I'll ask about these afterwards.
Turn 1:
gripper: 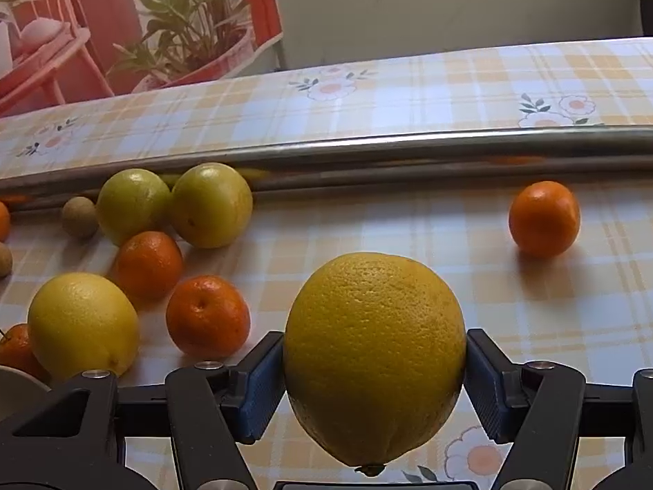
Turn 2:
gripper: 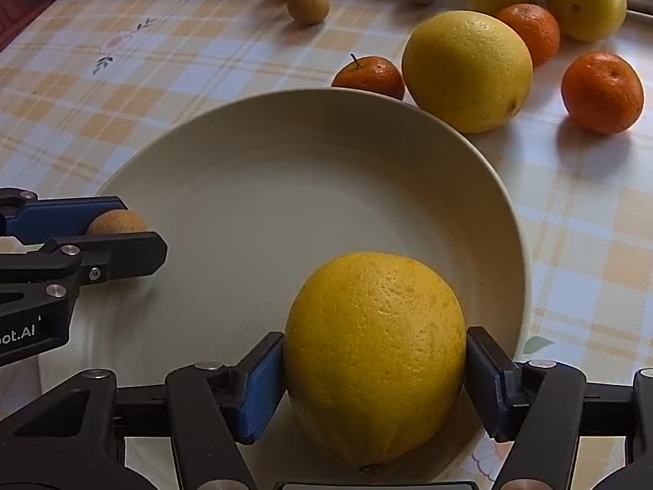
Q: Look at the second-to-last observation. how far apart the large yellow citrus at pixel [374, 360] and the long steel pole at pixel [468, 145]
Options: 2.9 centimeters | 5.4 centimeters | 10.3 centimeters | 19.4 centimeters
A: 19.4 centimeters
